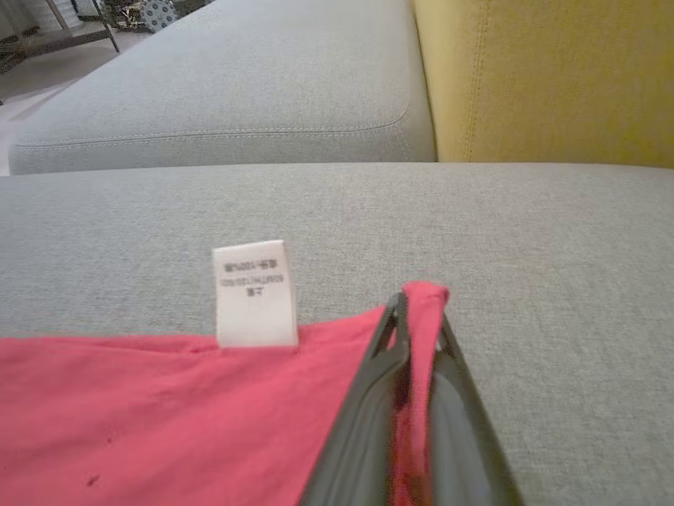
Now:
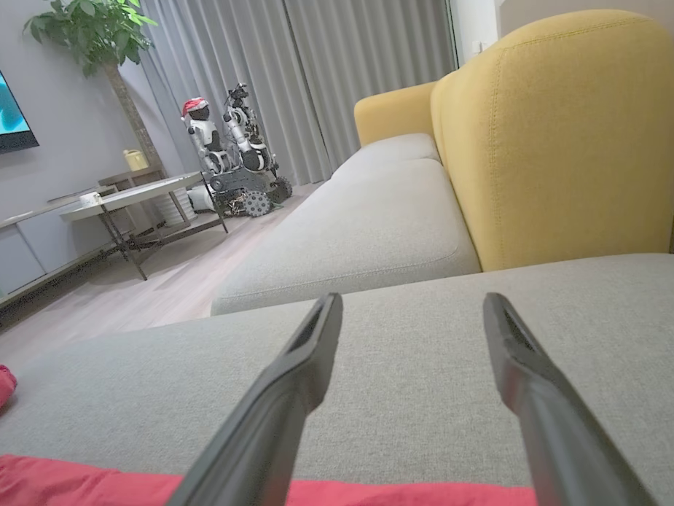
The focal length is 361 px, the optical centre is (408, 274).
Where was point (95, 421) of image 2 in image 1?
out of view
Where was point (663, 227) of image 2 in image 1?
out of view
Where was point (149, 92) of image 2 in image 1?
out of view
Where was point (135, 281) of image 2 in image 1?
out of view
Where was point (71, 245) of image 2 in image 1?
out of view
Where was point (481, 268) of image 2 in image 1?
[435, 153]
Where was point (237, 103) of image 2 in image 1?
out of view
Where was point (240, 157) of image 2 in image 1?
out of view
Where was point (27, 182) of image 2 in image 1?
out of view
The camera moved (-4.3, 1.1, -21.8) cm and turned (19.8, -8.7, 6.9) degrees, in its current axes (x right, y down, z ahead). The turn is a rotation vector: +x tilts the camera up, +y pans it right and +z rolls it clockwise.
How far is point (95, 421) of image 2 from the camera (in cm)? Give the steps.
In image 1: out of view, so can't triangulate
Estimated depth ≈ 37.5 cm
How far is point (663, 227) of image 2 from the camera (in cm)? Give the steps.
In image 1: out of view, so can't triangulate
Estimated depth ≈ 58.0 cm
